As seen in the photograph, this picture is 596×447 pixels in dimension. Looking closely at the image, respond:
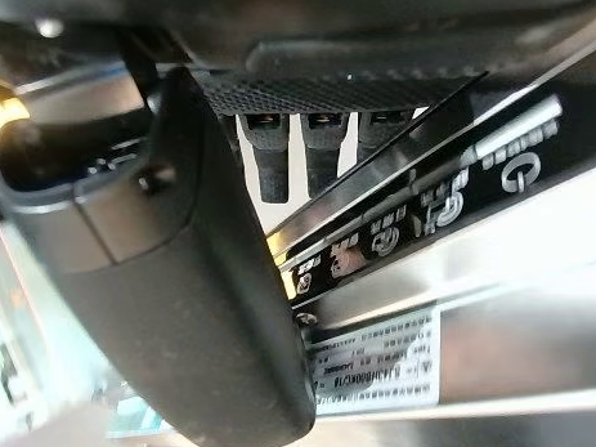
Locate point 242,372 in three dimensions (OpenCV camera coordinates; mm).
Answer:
(-10, 27, 67)

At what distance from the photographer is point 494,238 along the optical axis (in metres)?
0.082

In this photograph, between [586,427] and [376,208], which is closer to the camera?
[586,427]

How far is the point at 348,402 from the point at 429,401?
25 mm

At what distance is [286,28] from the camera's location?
0.053 meters

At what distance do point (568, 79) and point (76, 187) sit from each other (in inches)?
3.14

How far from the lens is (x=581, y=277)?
0.072 meters

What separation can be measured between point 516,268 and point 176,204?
69 millimetres

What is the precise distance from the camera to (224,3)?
0.161 ft

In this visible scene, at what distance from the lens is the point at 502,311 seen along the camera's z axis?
82 millimetres

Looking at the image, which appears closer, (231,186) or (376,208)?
(231,186)

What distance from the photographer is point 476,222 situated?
8.3 centimetres

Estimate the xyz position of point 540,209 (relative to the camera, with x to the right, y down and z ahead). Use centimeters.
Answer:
(4.5, -0.2, 7.4)

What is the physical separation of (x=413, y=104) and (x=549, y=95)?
0.029 metres

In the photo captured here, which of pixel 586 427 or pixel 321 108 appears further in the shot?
pixel 321 108

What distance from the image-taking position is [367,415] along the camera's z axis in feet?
0.319

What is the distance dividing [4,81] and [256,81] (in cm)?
3.6

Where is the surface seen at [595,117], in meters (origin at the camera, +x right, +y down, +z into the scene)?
(0.047, -0.017, 0.065)

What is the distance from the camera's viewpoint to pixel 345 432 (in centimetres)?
10.1

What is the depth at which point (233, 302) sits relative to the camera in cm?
6.0
